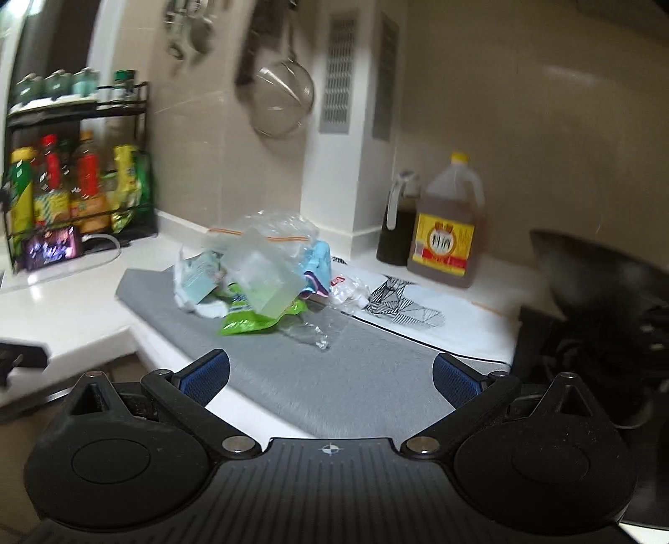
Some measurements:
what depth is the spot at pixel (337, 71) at It's 572 mm away.
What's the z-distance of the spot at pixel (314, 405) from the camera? The camera is 257 mm from the spot at pixel (314, 405).
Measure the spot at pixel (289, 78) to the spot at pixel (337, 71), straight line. It's about 129 mm.
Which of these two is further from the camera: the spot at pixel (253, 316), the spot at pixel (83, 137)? Farther: the spot at pixel (83, 137)
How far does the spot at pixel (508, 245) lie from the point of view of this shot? It's roughly 599 mm from the lens.
